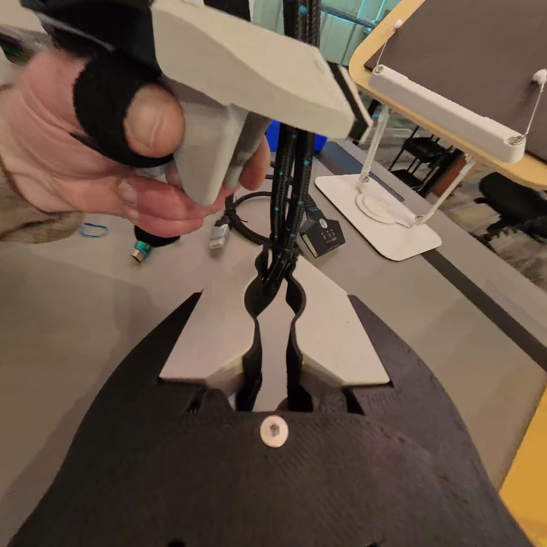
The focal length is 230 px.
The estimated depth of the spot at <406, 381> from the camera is 6 centimetres.
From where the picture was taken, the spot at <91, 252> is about 24 centimetres away.
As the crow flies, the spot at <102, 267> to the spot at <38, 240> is 6 centimetres.
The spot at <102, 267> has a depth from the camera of 24 centimetres.
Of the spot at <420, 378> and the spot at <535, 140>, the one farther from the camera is the spot at <535, 140>.
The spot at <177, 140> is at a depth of 8 centimetres.
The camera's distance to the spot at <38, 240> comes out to 17 centimetres.
